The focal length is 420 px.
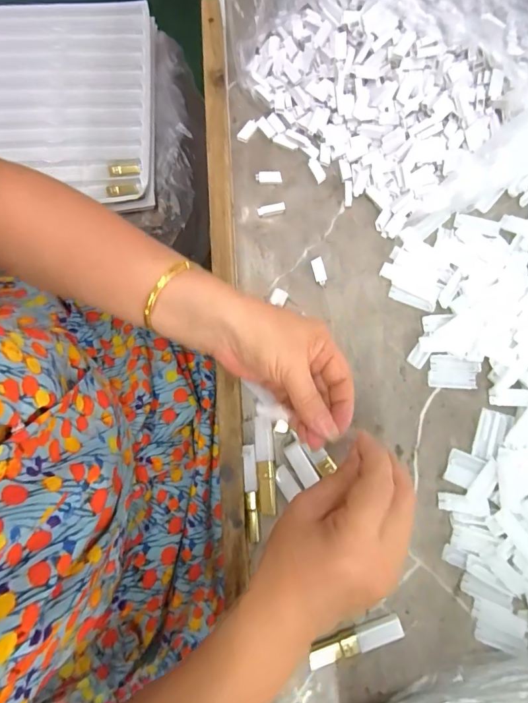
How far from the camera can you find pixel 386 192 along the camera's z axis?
0.37 m

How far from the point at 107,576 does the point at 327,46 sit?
1.593ft

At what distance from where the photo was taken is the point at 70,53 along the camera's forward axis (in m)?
0.59

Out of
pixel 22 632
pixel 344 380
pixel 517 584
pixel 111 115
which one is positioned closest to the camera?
pixel 22 632

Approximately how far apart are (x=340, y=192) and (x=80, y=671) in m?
0.46

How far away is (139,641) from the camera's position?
0.39m

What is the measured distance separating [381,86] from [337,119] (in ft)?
0.16

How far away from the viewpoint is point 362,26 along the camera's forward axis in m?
0.33

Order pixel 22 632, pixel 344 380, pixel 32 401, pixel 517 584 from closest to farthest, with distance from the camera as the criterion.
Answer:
1. pixel 22 632
2. pixel 32 401
3. pixel 344 380
4. pixel 517 584

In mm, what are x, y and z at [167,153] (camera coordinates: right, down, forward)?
(-140, -291, 585)

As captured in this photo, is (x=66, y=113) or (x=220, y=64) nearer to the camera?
(x=220, y=64)

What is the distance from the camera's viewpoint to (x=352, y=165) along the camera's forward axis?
378 millimetres

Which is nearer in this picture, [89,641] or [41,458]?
[41,458]

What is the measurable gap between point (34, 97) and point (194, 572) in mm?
653

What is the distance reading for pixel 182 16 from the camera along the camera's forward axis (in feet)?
4.32

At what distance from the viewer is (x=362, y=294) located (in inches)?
14.87

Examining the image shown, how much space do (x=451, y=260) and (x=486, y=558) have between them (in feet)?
0.81

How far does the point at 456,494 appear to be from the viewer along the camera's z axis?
36.0cm

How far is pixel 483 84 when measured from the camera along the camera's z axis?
1.077 ft

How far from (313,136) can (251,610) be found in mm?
382

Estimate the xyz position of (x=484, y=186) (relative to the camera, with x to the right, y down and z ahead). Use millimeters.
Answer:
(196, -147, 344)

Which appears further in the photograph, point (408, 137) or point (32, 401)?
point (408, 137)

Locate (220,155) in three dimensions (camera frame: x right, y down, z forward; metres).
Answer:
(-0.039, -0.181, 0.365)
